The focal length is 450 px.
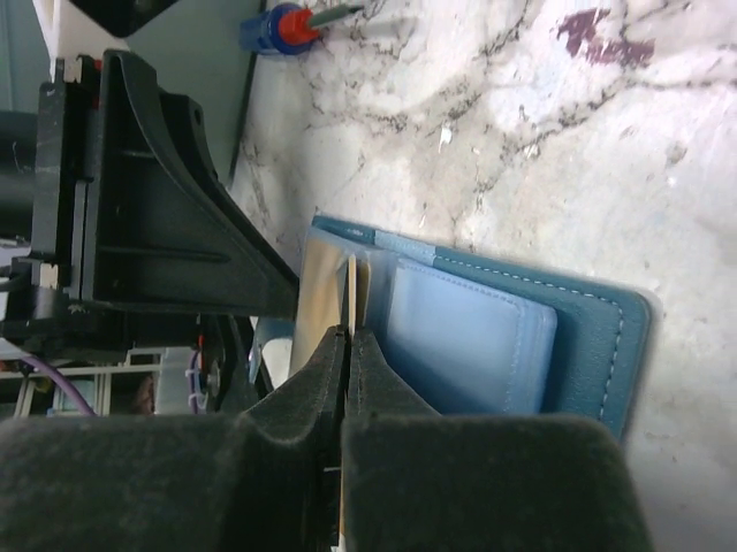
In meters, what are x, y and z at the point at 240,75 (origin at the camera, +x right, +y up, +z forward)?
(-0.097, 0.151, 0.331)

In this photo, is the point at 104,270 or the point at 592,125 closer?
the point at 592,125

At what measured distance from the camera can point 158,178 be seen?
183 millimetres

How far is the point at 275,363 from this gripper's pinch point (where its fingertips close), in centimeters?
13.0

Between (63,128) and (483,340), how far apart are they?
0.567 feet

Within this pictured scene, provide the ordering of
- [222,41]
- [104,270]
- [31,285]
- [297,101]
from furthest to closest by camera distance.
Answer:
[31,285] → [222,41] → [297,101] → [104,270]

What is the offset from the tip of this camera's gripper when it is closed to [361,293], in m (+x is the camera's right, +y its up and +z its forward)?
(0.002, 0.015, 0.004)

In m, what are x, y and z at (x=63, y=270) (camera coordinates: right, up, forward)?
(-0.120, 0.003, 0.174)

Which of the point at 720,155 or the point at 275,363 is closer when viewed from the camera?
the point at 720,155

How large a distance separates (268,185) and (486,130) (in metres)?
0.20

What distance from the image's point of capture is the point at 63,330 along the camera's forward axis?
0.34m

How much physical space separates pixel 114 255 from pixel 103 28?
0.10 meters

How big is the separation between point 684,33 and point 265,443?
0.10 metres

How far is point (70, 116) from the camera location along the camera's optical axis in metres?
0.17

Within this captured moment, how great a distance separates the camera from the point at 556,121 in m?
0.10

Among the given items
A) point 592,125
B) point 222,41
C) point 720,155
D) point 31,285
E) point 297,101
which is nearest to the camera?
point 720,155

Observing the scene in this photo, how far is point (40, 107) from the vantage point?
171mm

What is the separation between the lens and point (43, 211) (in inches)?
6.75

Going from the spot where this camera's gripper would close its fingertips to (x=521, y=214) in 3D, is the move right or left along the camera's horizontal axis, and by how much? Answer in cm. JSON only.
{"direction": "right", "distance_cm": 4.2}

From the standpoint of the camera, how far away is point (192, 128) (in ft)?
0.72

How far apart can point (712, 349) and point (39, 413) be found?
2.86 metres

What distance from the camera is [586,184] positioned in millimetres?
95

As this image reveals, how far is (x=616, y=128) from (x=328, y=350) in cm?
8.4

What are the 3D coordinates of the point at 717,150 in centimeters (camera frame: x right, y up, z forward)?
(5.7, 2.1, 7.4)

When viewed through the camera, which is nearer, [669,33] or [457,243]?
[669,33]

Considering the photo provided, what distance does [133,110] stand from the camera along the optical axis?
178 mm

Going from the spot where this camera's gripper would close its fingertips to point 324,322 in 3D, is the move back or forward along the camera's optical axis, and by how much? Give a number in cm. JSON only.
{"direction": "forward", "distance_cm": 2.3}
